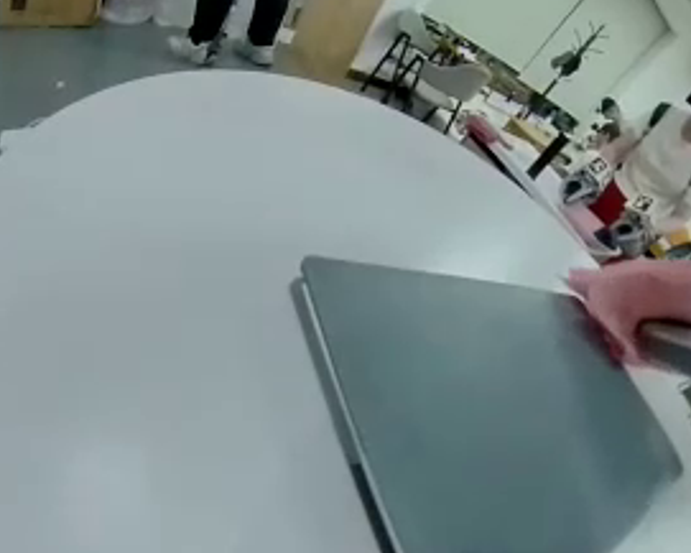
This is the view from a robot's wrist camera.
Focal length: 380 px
depth from camera for the point at (284, 495)
Use inches. No need to be exact.
Its depth is about 4 inches.
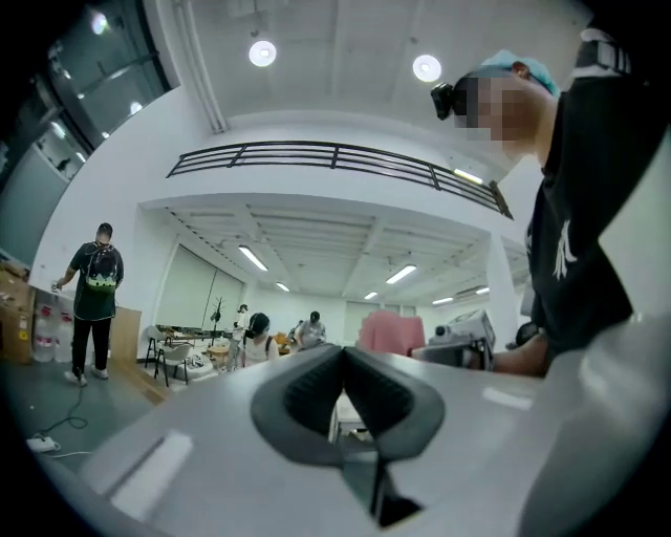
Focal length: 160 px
depth from camera for the point at (448, 352)
Use inches. No need to be exact.
Its depth is about 8 inches.
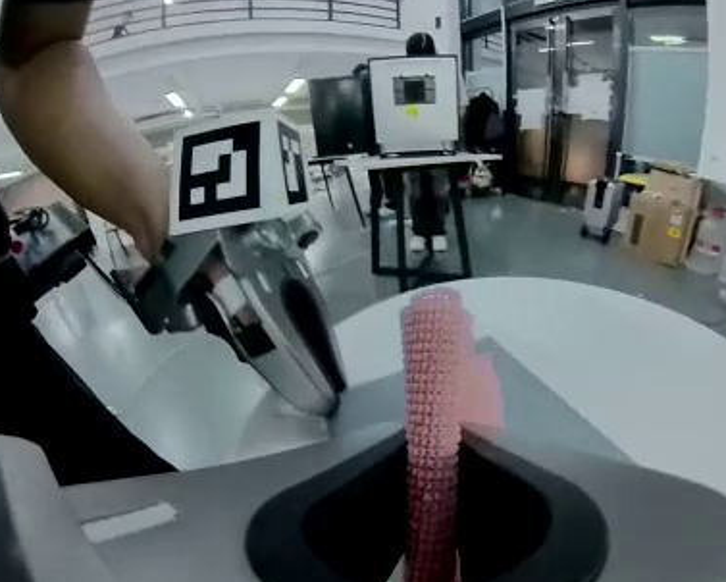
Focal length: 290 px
depth from camera for the point at (226, 33)
Use inches. No need to be exact.
Its depth is about 130 inches.
